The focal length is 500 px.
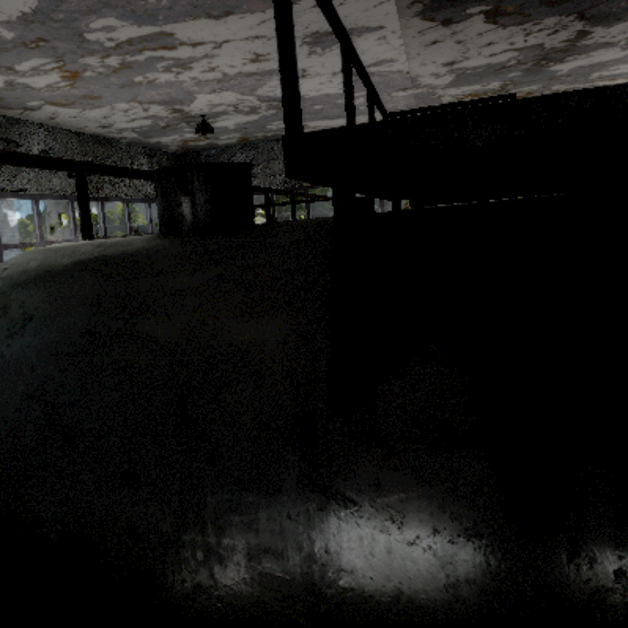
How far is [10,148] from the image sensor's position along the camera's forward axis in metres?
10.9

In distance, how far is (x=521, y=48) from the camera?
10267 mm

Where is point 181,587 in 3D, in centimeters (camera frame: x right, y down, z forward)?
(-53, 105, 205)

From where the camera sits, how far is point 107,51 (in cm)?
769

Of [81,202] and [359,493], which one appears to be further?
[81,202]

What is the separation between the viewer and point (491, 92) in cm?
1403

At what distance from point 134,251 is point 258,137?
15.1 m

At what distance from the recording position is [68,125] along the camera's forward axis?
12.3 meters

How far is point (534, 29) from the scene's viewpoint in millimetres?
9206

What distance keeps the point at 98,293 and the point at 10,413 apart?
2.45ft

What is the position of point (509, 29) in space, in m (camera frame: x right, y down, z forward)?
(3.52, -5.23, 9.04)

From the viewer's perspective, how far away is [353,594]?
6.23ft

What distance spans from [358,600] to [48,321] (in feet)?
6.70

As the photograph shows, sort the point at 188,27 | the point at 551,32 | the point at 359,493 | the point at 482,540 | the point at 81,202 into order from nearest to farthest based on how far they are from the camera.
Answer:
the point at 482,540 < the point at 359,493 < the point at 81,202 < the point at 188,27 < the point at 551,32

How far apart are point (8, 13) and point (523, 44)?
9354 mm

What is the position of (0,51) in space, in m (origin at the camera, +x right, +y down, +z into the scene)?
(-4.99, -4.17, 7.14)

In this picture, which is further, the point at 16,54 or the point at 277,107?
the point at 277,107

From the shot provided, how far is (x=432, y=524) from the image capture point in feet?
6.13

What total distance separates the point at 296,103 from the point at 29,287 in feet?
7.59

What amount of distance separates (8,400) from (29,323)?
468 millimetres

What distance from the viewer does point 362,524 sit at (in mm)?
1919

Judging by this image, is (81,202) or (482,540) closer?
(482,540)

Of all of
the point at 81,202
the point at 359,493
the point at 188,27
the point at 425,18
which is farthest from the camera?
the point at 425,18
